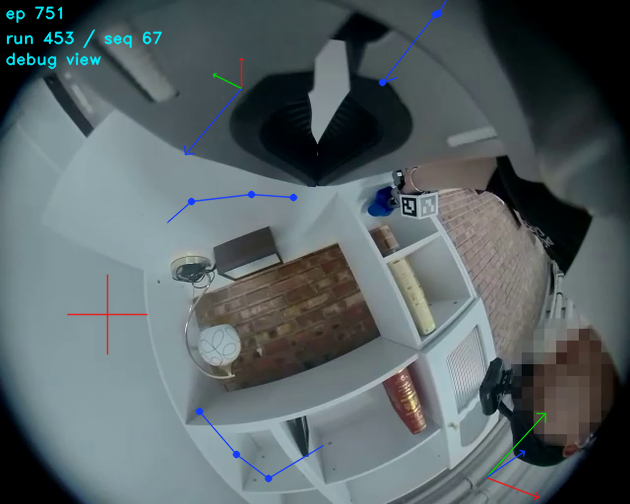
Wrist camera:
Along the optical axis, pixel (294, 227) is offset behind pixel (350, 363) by 12.4 centimetres.
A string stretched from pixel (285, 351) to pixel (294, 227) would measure 51.3 centimetres.
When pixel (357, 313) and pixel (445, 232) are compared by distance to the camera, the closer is pixel (445, 232).
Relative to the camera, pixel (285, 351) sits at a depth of 56.4 centimetres.
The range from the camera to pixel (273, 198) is 37.0 centimetres.
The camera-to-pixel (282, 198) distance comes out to 38.4 centimetres.
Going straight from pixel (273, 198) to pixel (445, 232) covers 56.4 centimetres.
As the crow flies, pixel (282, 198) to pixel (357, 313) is 54.9 centimetres.
